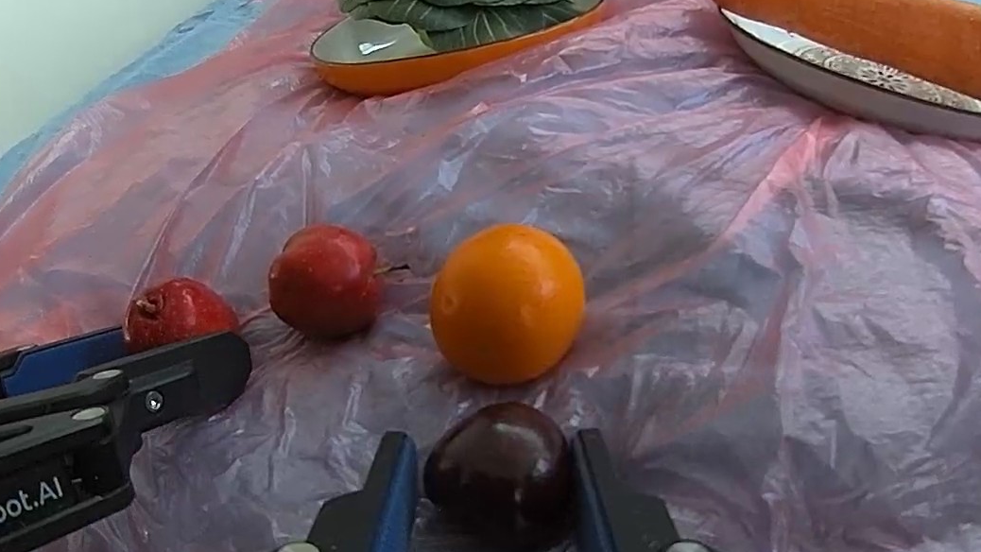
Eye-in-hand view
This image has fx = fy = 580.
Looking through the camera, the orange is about 5 inches away.
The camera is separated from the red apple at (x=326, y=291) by 6 inches.
